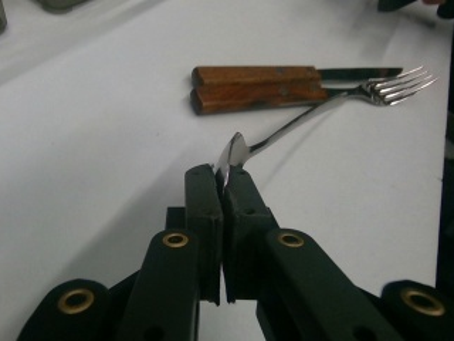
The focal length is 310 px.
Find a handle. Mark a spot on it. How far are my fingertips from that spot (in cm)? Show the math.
Where the fingertips would meet: pixel (212, 190), depth ≈ 11.4 cm
Handle: pixel (230, 97), depth ≈ 18.7 cm
Forward = object depth − fingertip depth = 18.7 − 11.4 = 7.3 cm
Right of the fingertips ≈ 1.7 cm
Down from the fingertips ≈ -5.2 cm
Straight-line distance = √(forward² + right² + down²) = √(7.3² + 1.7² + (-5.2)²) = 9.1 cm
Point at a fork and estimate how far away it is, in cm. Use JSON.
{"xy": [385, 91], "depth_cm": 24.2}
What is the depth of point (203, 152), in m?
0.171
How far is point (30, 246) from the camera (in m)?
0.123
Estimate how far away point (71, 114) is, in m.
0.162
